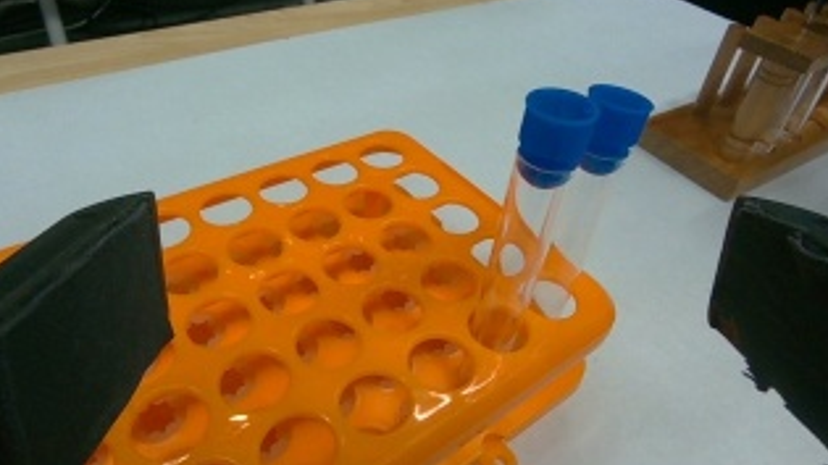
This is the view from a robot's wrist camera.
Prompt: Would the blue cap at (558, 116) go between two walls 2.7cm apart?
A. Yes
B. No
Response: A

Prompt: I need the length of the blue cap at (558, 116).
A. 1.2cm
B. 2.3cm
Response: B

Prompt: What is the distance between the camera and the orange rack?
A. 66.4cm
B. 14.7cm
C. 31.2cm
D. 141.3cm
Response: B

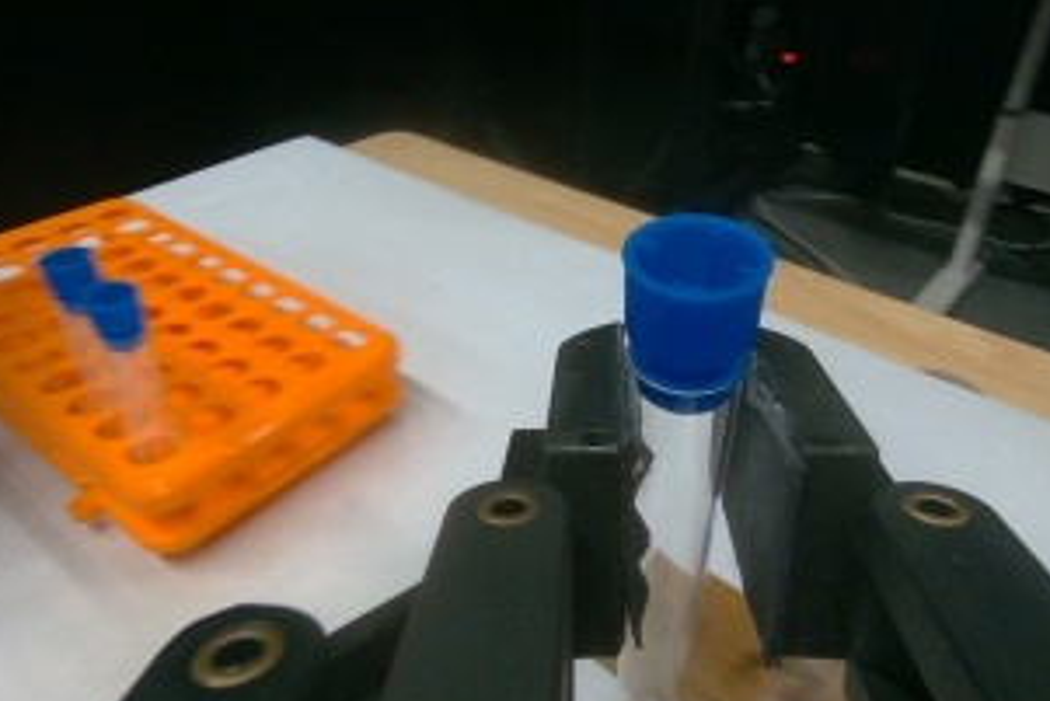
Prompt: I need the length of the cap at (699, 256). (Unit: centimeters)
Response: 2.0cm.

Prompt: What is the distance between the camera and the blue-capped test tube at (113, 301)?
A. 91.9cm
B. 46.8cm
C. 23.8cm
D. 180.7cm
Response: C

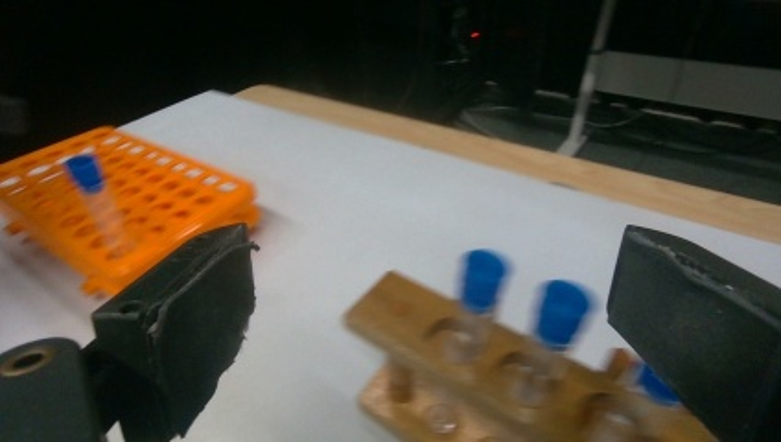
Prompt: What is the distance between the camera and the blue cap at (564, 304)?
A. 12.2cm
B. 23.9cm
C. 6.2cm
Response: A

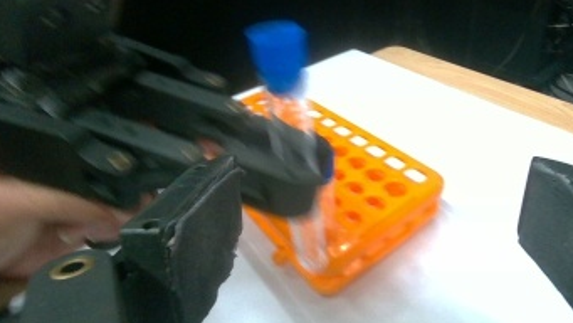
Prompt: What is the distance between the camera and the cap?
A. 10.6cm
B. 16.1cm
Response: A

